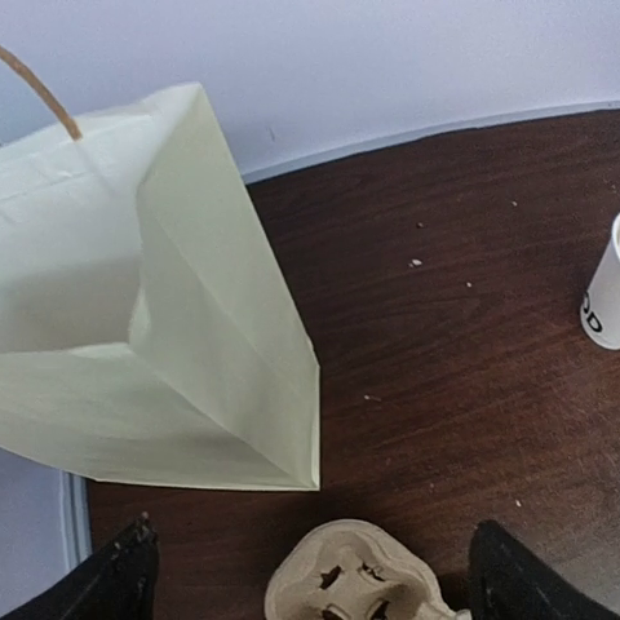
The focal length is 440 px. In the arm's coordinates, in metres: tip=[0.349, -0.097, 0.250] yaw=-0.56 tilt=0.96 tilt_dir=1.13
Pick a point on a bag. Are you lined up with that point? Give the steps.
Bag: at (89, 268)
Going straight down, the gripper lands at: (361, 550)
Error right in the picture ≈ -0.146 m
Error up in the picture ≈ 0.144 m
Picture right, in the arm's axes = (cos(yaw), sin(yaw)) = (cos(-0.56), sin(-0.56)) = (0.847, -0.531)
Picture up, in the arm's axes = (-sin(yaw), cos(yaw)) = (0.531, 0.847)
Move = error right × picture right + error up × picture up = -0.146 × (0.847, -0.531) + 0.144 × (0.531, 0.847) = (-0.047, 0.199) m
Goal = tip + move = (0.349, -0.097) + (-0.047, 0.199) = (0.302, 0.102) m
Distance to move = √((-0.047)² + 0.199²) = 0.204 m
Lined up (within 0.02 m)? 0.204 ≥ 0.02, so no
